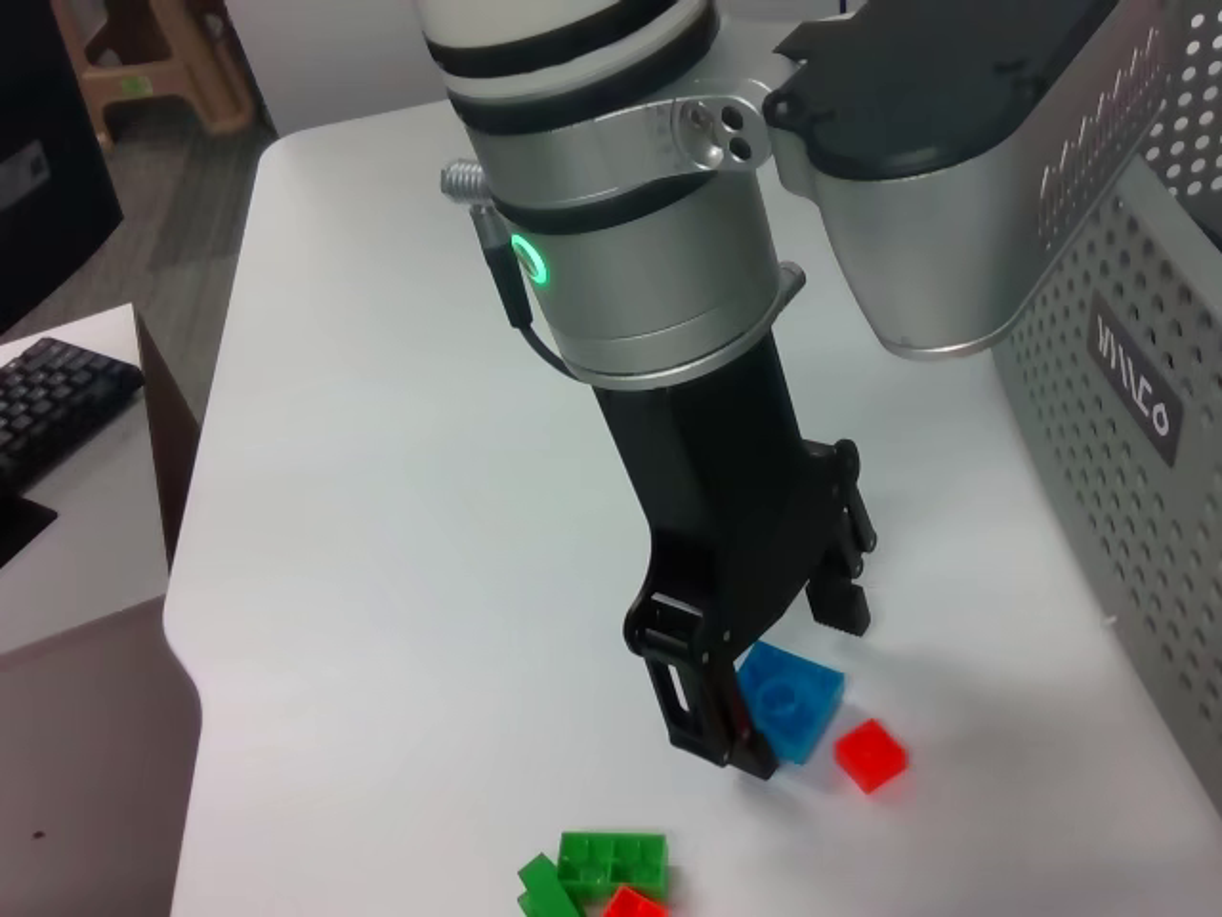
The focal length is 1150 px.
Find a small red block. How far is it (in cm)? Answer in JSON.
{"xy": [873, 755], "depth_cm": 35.2}
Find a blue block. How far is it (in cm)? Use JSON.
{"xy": [787, 702], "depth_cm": 36.8}
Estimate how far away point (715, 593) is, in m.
0.29
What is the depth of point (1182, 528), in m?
0.30
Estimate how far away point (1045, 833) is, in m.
0.33
